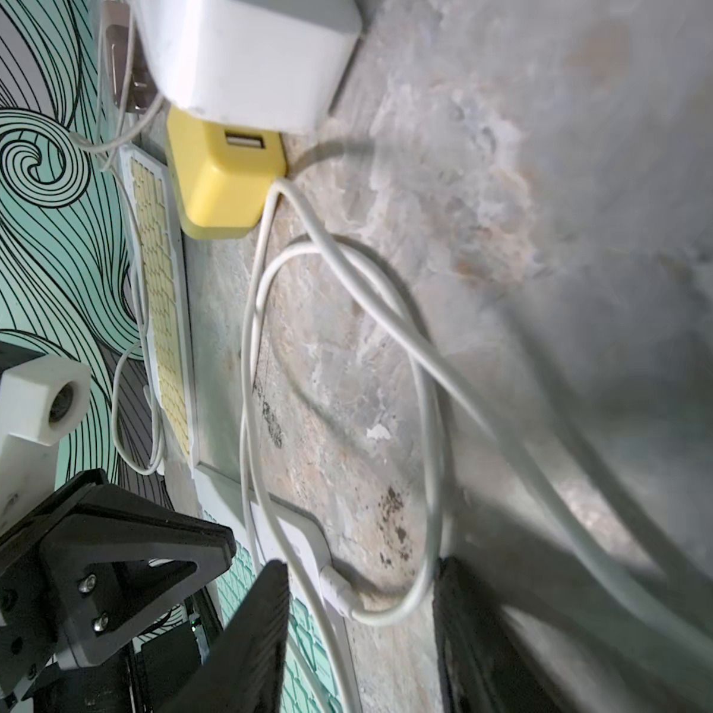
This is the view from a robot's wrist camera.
(1) Does the left half of the photo contain less or more of the yellow charger than the right half?
Solution: more
(2) Imagine arms parked at each side of the frame. Which arm, right or left, would need to stretch more to reach the yellow charger?
Solution: right
